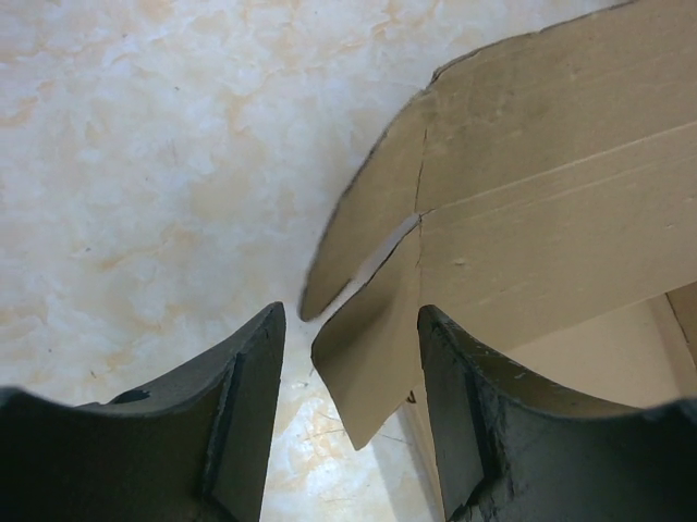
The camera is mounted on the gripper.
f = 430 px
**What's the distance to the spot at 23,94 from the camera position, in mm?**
319 mm

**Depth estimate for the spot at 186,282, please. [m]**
0.326 m

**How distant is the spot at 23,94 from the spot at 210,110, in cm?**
13.6 cm

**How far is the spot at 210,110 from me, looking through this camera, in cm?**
34.3 cm

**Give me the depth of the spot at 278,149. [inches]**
13.8 in

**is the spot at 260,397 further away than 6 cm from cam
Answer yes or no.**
Yes

